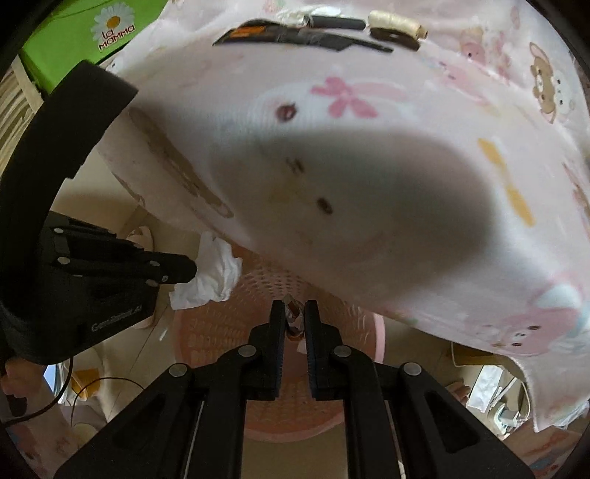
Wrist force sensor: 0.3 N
**How far does the camera sit from the point at (294, 313)?**
Approx. 13.5 cm

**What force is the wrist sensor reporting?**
0.3 N

**please estimate depth for the cloth at (405, 184)**
Approx. 4.7 cm

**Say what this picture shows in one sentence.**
A black gripper reaches out beside a surface covered in pale, cartoon-printed cloth, with a pink basket on the tiled floor below.

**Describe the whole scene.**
Pale fabric printed with flowers and cartoon animals fills the upper part of the view, with a few small items lying on it and a green printed object at the top left. Below it, a pink basket sits on a tiled floor with a crumpled white piece of material at its rim. Black gripper parts and cables are visible in the foreground.

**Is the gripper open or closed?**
The gripper is nearly closed, with just a narrow gap between its fingers.

